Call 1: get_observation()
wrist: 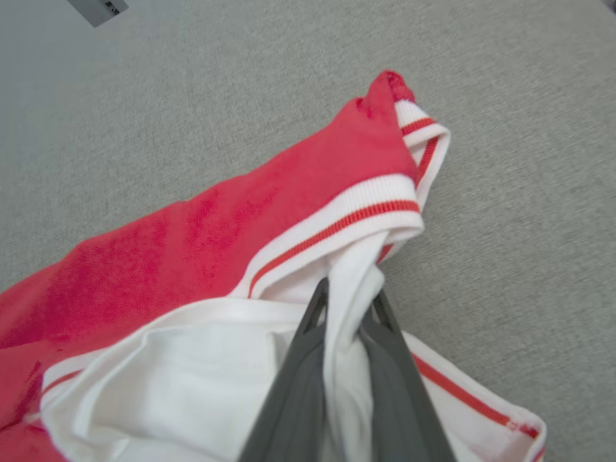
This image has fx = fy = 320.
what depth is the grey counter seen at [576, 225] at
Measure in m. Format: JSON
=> {"value_m": 0.130}
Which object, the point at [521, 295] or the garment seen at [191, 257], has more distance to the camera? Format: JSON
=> {"value": "garment seen at [191, 257]"}
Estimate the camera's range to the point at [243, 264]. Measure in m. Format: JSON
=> {"value_m": 0.148}
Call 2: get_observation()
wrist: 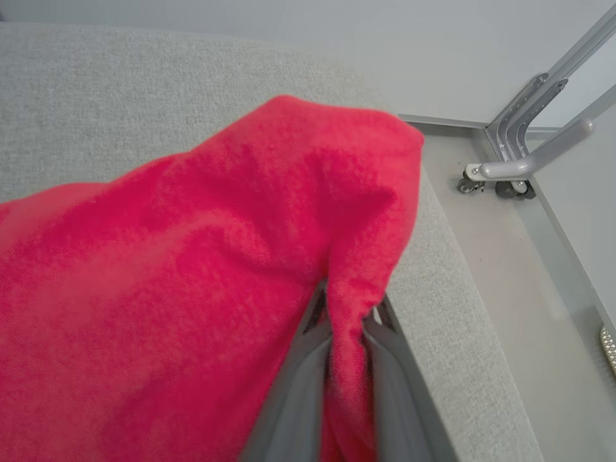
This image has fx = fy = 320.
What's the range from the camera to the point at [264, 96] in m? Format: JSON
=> {"value_m": 0.240}
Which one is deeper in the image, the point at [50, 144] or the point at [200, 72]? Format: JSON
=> {"value": "point at [200, 72]"}
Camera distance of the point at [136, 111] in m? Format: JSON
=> {"value_m": 0.201}
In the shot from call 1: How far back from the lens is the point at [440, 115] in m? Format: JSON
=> {"value_m": 0.162}
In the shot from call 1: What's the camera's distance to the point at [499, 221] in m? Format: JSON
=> {"value_m": 0.140}
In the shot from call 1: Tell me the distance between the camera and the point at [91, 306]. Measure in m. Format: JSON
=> {"value_m": 0.172}
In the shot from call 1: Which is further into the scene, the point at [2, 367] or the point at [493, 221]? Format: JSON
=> {"value": "point at [2, 367]"}
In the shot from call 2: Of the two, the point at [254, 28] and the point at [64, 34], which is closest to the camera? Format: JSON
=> {"value": "point at [64, 34]"}
